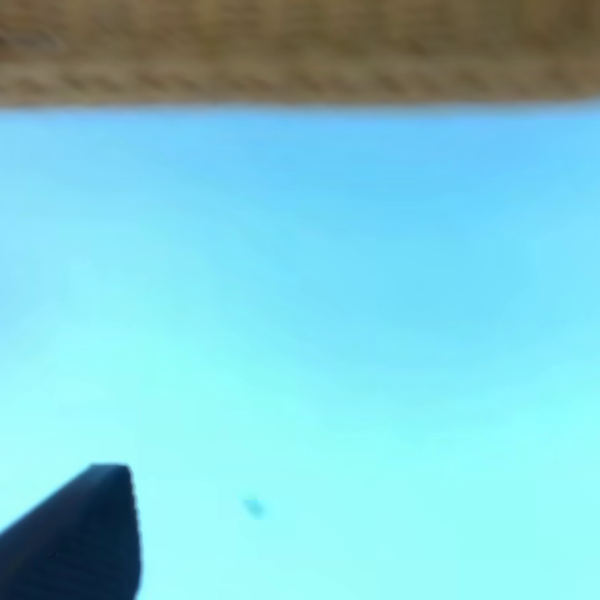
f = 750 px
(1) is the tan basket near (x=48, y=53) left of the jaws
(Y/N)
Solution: Y
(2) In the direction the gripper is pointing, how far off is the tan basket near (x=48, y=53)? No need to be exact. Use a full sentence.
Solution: Along the tool axis, the tan basket near (x=48, y=53) sits beyond the tool tip by 18 centimeters.
